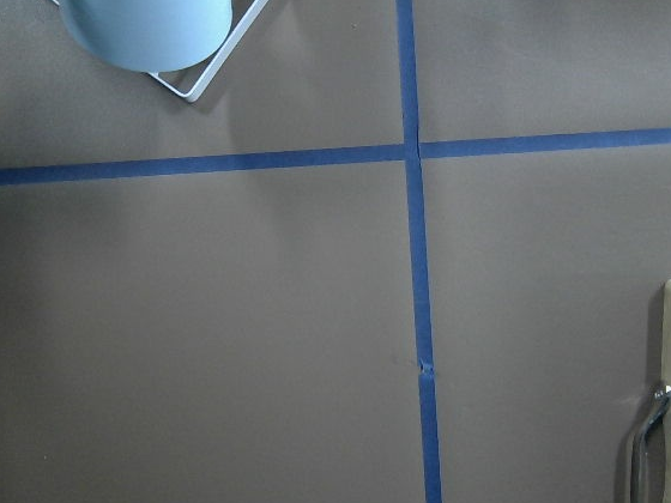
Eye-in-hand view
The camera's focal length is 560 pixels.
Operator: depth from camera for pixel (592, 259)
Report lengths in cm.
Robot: 33.9
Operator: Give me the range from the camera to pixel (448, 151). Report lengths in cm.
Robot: 33.8
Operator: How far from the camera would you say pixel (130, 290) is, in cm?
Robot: 34.0
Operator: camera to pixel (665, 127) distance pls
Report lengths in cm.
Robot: 33.8
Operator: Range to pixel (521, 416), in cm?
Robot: 34.1
